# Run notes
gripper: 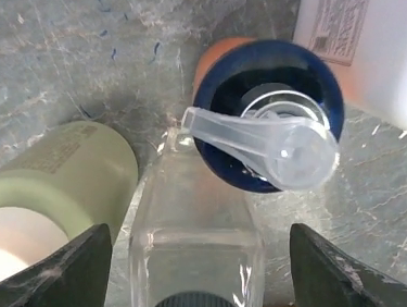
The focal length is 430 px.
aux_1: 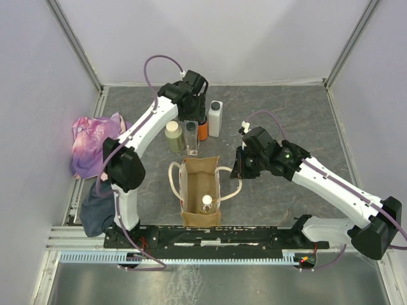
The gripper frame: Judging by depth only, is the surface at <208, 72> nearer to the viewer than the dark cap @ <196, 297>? no
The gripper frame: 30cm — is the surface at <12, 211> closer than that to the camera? yes
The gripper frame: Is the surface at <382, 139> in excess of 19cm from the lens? yes
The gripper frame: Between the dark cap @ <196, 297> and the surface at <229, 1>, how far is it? Somewhere around 19.7cm.
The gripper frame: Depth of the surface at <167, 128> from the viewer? It's roughly 28.8cm from the lens.
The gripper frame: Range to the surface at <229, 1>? Its depth is about 26.7cm.
